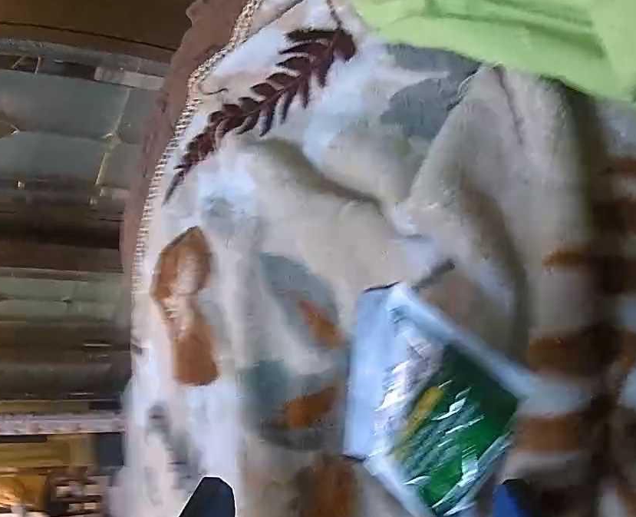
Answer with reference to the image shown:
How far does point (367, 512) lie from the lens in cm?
16.5

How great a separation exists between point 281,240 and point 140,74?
828mm

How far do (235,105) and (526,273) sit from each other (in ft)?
0.773

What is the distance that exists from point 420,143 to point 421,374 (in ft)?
0.260

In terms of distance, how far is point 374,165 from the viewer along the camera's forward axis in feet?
0.568

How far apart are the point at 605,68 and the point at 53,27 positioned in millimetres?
912

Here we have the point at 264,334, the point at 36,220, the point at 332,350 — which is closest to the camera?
the point at 332,350

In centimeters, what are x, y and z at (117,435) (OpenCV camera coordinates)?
(-120.0, 97.9, 247.3)

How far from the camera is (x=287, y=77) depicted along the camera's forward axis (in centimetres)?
25.5

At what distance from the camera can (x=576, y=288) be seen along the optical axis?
0.345ft

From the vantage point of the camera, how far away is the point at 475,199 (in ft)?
0.434

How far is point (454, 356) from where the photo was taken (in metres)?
0.123

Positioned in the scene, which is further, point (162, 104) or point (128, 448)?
point (128, 448)

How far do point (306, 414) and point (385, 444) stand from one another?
0.192 ft

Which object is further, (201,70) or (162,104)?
(162,104)

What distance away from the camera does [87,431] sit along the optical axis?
7.716 feet

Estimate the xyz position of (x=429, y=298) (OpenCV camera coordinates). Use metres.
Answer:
(0.036, 0.012, 0.150)

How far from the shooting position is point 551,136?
0.114 meters

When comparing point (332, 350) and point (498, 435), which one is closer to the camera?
point (498, 435)

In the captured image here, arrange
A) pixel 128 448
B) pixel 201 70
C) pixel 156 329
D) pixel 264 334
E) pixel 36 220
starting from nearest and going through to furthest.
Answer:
1. pixel 264 334
2. pixel 201 70
3. pixel 156 329
4. pixel 36 220
5. pixel 128 448

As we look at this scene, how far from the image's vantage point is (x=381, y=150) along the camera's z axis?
17.2 centimetres

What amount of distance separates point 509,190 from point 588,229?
27 mm

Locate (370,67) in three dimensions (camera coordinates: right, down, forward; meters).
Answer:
(0.021, -0.085, 0.198)
